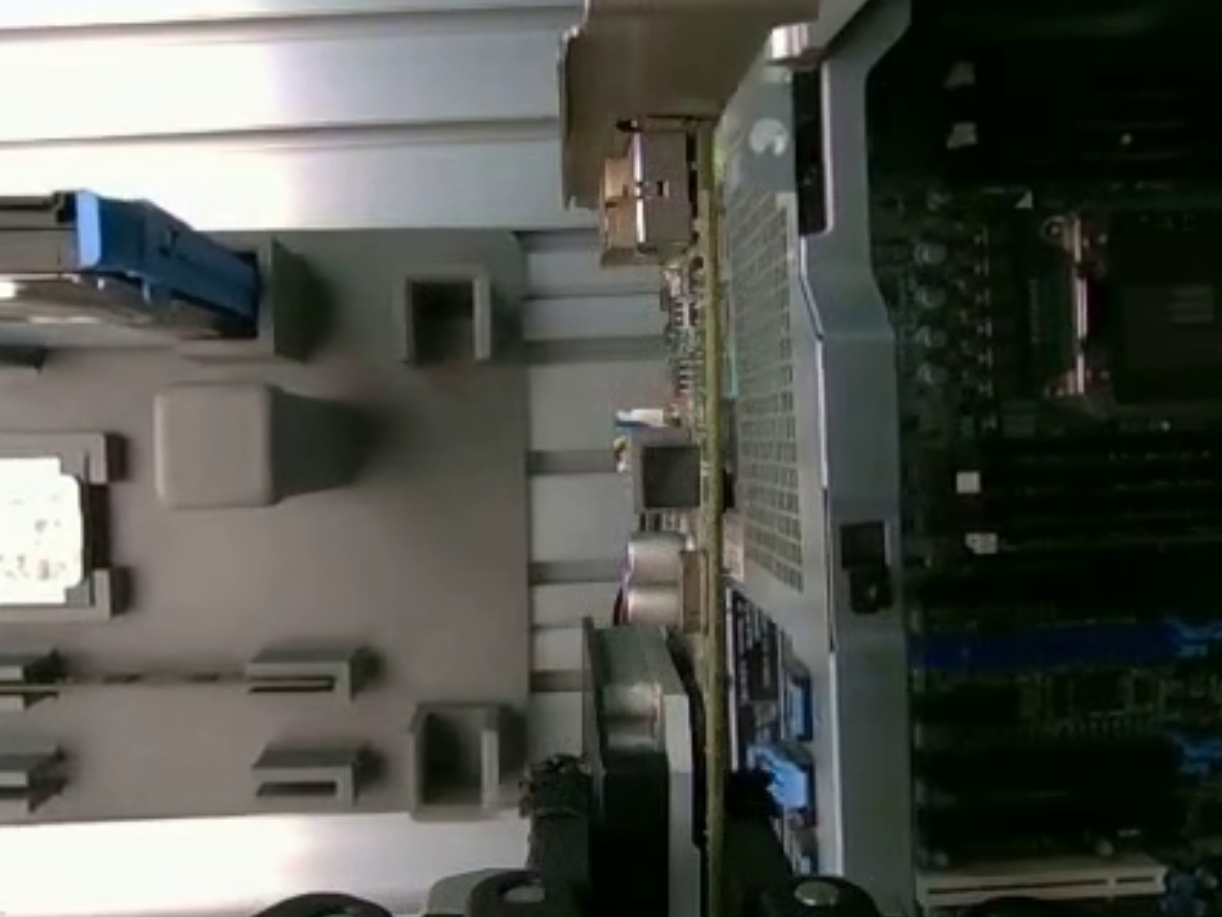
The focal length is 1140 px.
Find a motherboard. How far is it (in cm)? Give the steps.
Pixel: (1194, 275)
Edge pixels: (1191, 38), (1191, 915)
Size in pixels = 915 - 38 = 877 px
True size ~ 30.6 cm
Distance = focal length * true size / size in pixels = 1140 * 30.6 / 877 = 39.8 cm
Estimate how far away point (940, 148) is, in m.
0.39
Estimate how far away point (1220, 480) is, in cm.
39.4
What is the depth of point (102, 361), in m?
0.40
